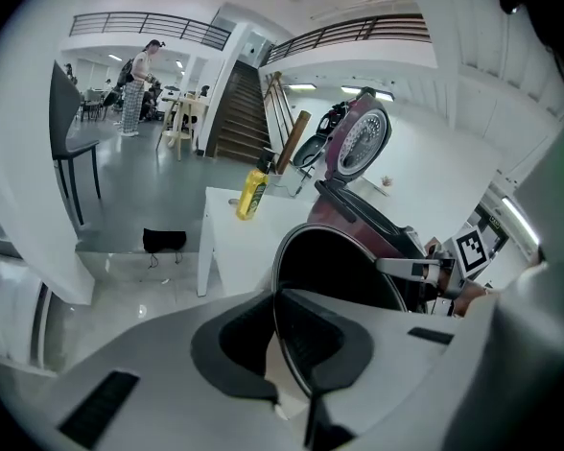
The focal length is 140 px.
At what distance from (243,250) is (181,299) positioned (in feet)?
2.484

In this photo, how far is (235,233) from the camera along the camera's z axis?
0.360 meters

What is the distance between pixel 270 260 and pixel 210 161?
2089 millimetres

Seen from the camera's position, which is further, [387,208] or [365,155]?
[387,208]

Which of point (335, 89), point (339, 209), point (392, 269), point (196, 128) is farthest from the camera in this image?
point (335, 89)

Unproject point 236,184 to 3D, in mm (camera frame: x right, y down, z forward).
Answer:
(-576, -517, 1740)

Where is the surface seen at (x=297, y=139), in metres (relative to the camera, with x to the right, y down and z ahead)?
(0.307, -1.605, 2.454)

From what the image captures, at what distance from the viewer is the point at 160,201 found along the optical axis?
967 millimetres

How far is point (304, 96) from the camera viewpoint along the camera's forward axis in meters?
3.379

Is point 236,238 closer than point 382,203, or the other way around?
point 236,238

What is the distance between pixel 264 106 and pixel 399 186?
3.594 m

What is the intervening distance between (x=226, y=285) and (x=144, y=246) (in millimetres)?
736

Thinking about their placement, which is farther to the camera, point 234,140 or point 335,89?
point 335,89

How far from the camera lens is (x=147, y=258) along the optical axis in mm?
604

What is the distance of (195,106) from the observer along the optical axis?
141.3 cm

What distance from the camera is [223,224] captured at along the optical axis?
0.364m

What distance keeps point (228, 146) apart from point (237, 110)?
1.052 meters

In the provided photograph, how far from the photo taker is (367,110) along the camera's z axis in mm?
283

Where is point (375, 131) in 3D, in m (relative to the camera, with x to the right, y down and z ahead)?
(0.309, -0.302, 0.377)

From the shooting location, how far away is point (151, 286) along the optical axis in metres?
0.657

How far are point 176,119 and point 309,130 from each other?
3145 millimetres

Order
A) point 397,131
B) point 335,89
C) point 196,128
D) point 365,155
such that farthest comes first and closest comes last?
point 335,89
point 397,131
point 196,128
point 365,155

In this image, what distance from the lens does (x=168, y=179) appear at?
118.7cm
